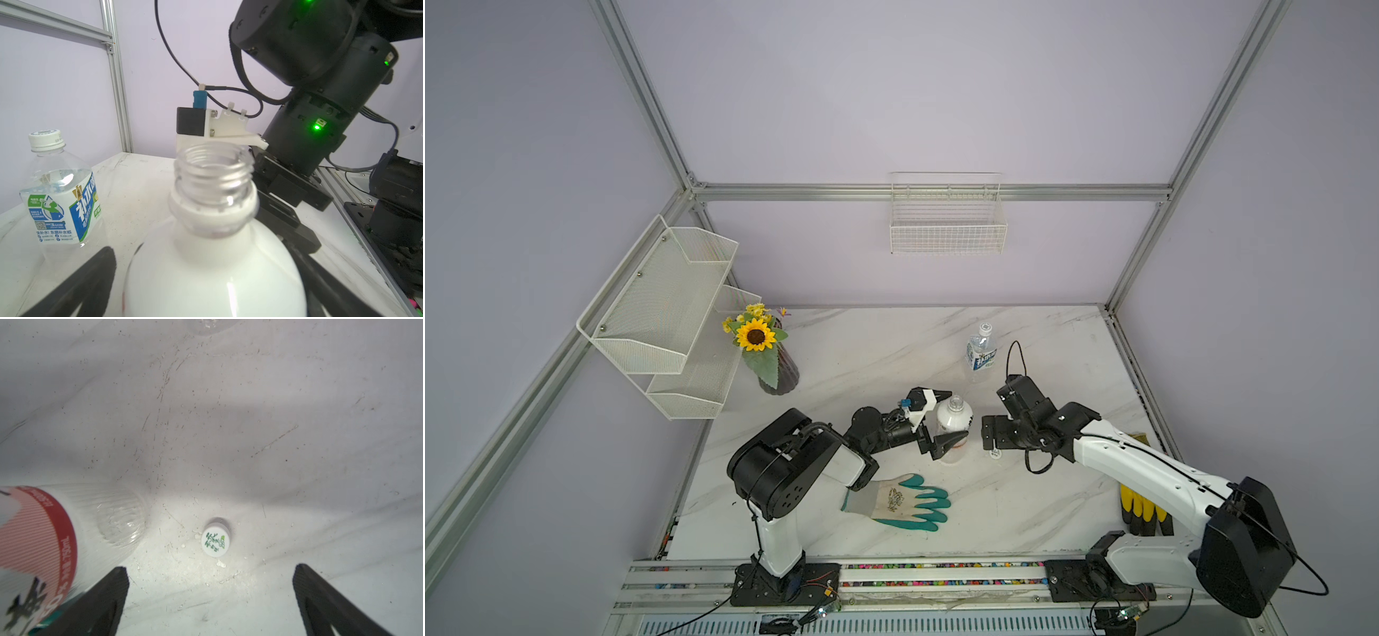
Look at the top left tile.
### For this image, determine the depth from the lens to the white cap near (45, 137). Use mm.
Somewhere near 192 millimeters.

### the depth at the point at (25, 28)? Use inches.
15.2 inches.

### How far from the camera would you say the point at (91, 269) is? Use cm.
7.3 centimeters.

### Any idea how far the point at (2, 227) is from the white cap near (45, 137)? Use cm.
Approximately 29.4 centimeters.

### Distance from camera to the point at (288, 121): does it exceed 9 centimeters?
yes

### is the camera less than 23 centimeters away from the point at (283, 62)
yes

